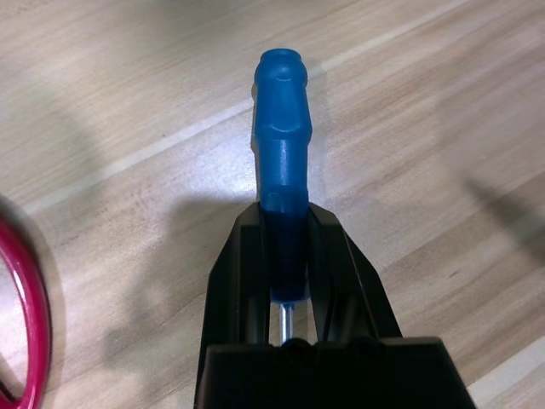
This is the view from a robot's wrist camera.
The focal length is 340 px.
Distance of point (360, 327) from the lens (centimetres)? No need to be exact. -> About 8 cm.
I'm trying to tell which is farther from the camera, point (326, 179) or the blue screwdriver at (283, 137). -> Point (326, 179), by depth.
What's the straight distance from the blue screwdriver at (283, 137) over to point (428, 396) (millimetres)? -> It comes to 95 mm.
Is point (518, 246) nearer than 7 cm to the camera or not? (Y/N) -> N
